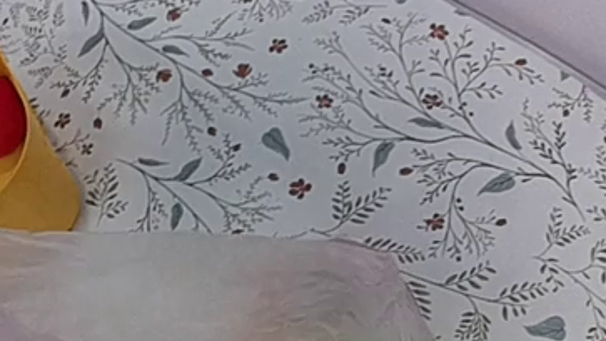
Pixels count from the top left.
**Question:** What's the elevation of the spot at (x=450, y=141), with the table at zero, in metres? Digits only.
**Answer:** 0.000

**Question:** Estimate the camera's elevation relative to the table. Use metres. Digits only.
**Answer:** 0.404

